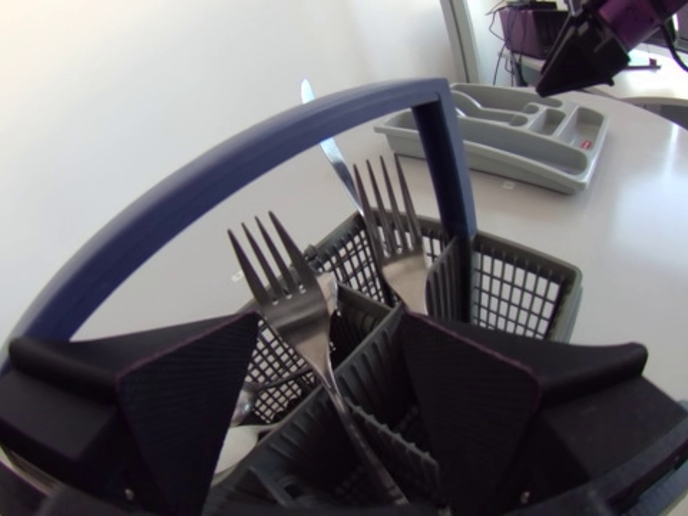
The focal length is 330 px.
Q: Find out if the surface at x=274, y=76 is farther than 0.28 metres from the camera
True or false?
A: true
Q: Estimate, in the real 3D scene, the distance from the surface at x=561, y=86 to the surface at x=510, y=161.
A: approximately 0.168 metres
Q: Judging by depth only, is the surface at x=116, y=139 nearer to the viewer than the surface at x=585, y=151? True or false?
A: false
